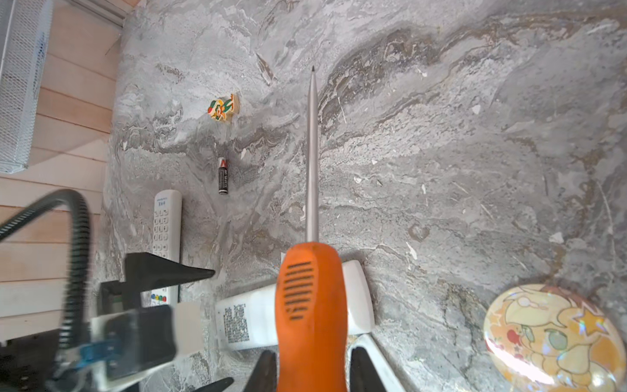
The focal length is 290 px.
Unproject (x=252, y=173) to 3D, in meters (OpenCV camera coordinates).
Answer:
(-0.069, -0.023, 0.324)

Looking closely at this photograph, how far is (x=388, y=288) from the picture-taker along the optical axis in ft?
0.705

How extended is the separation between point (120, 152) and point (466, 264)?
65.0cm

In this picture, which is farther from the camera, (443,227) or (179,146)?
(179,146)

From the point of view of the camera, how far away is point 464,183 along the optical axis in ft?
0.631

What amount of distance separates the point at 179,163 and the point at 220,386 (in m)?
0.296

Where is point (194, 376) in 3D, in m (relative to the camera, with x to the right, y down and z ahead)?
(-0.145, 0.206, 0.345)

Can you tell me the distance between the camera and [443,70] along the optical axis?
0.691 feet

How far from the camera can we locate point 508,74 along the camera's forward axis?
0.609 ft

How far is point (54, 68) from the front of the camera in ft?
2.064

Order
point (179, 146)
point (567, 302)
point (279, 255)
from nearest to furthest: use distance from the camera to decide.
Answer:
point (567, 302), point (279, 255), point (179, 146)

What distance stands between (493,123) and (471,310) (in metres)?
0.112

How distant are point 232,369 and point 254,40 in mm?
355

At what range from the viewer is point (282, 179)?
29.5 cm

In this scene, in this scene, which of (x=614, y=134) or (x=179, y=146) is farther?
(x=179, y=146)

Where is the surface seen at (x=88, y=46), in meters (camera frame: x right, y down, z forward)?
(-0.532, -0.330, 0.677)

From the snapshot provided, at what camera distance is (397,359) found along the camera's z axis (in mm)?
204

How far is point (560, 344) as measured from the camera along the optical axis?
5.88 inches

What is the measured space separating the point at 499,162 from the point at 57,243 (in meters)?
0.815

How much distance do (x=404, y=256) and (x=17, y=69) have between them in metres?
0.698

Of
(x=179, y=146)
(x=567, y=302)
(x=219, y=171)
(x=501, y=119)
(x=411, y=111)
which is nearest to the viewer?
(x=567, y=302)

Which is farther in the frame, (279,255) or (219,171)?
(219,171)

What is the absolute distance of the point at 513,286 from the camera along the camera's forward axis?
0.560 ft
